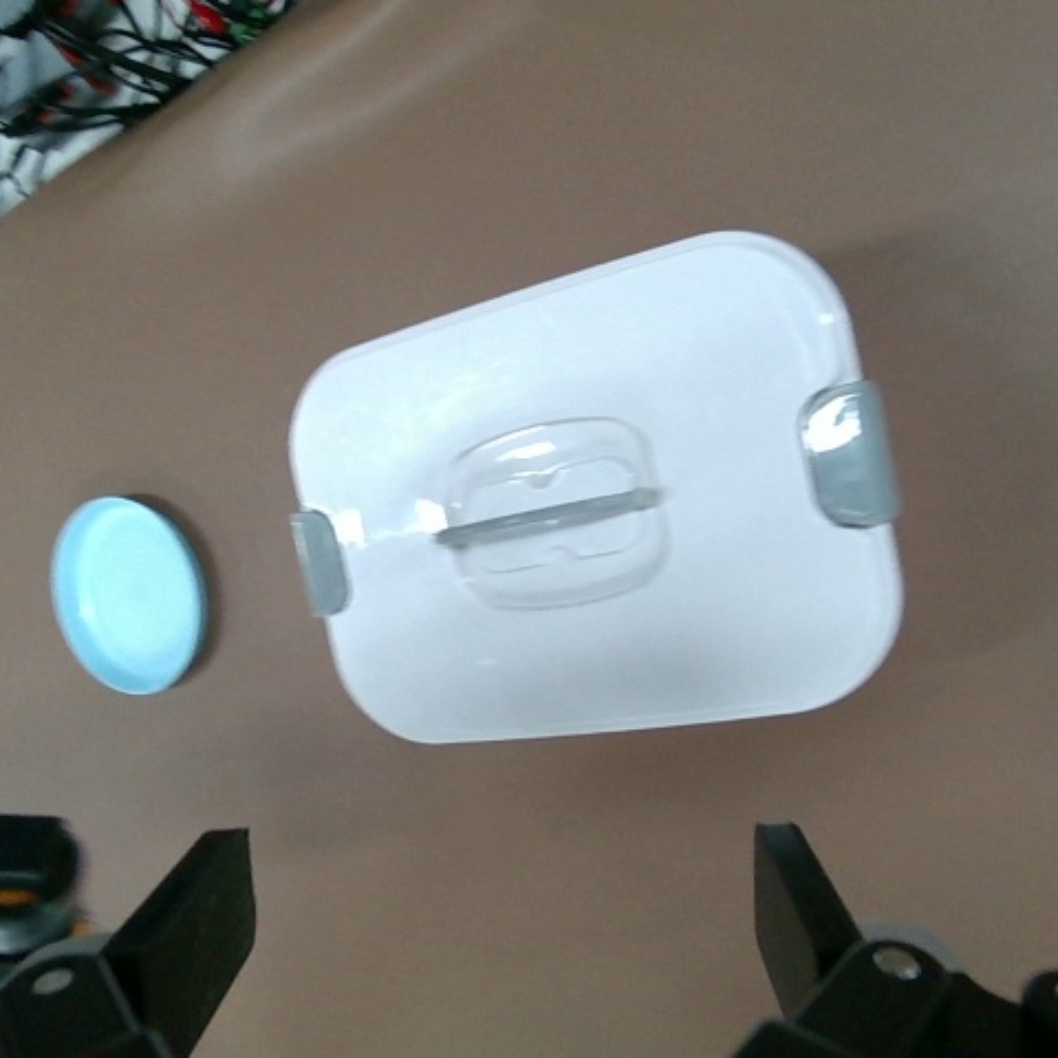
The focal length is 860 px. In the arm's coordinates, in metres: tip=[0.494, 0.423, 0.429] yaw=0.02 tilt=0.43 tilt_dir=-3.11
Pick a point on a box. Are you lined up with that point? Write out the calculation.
Box: at (600, 497)
Going straight down, the gripper lands at: (770, 588)
Offset right in the image ~ -0.087 m
Offset up in the image ~ 0.043 m
Image right, in the arm's axes = (cos(yaw), sin(yaw)) = (cos(0.02), sin(0.02)) = (1.000, 0.020)
Image up, in the arm's axes = (-sin(yaw), cos(yaw)) = (-0.020, 1.000)
Move = offset right * image right + offset up * image up = -0.087 * (1.000, 0.020) + 0.043 * (-0.020, 1.000) = (-0.088, 0.041) m
New position = tip + move = (0.494, 0.423) + (-0.088, 0.041) = (0.406, 0.464) m
Length of the move = sqrt((-0.088)**2 + 0.041**2) = 0.097 m
Lined up (within 0.02 m)? 0.097 >= 0.02, so no
